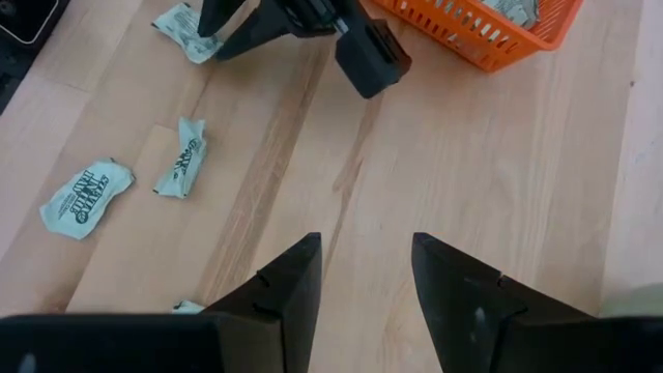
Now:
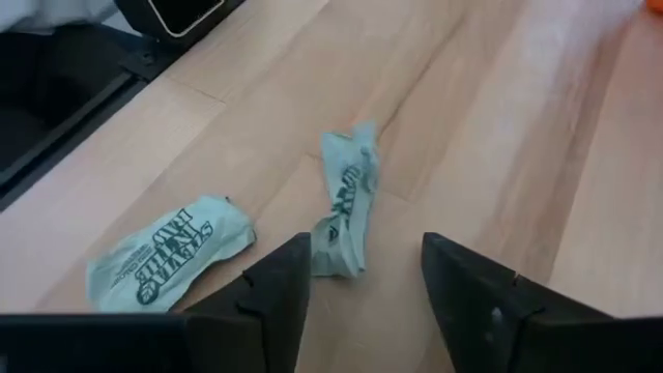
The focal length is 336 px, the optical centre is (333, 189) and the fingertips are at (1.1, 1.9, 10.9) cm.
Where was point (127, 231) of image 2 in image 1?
[56, 187]
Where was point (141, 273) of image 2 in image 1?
[73, 208]
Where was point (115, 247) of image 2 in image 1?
[52, 198]
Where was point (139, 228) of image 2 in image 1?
[62, 185]
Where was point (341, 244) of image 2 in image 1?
[178, 183]
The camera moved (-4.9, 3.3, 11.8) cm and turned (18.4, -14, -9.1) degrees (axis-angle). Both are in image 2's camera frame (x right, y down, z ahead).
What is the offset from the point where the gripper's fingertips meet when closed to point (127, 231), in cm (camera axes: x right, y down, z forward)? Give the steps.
Same point in image 1: (56, 187)
Lens distortion: small, but there's too little parallax to triangulate reliably
Depth by eye ≈ 12.3 cm
Right of the camera = (x - centre x) × depth / focal length = (127 - 333) × 12.3 / 336 = -7.5 cm
Down from the camera = (y - centre y) × depth / focal length = (231 - 189) × 12.3 / 336 = 1.5 cm
Offset = (right, down, depth) - fingertips = (-7.5, 1.5, 12.3) - (1.1, 1.9, 10.9) = (-8.6, -0.4, 1.4) cm
Would closing now pinch that exact spot? no
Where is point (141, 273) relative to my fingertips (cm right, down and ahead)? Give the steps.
Same point in image 1: (73, 208)
Lens distortion: small
Without the rotation = (73, 208) rotated by (-18.4, 14, 9.1) degrees = (169, 278)
Parallax in x = 169 - 141 = 28 px
Pixels from centre = 169 - 333 = -164 px
Depth = (focal length × move right - pixels from centre × move ahead) / parallax = (336 × (-4.9) - (-164) × 11.8) / 28 = (-1646.4 - (-1935.2)) / 28 = 288.8 / 28 = 10.3 cm
Right of the camera = (x - centre x) × depth / focal length = (141 - 333) × 10.3 / 336 = -5.9 cm
Down from the camera = (y - centre y) × depth / focal length = (273 - 189) × 10.3 / 336 = 2.6 cm
Offset = (right, down, depth) - fingertips = (-5.9, 2.6, 10.3) - (1.1, 1.9, 10.9) = (-7.0, 0.7, -0.6) cm
Would closing now pinch that exact spot? no
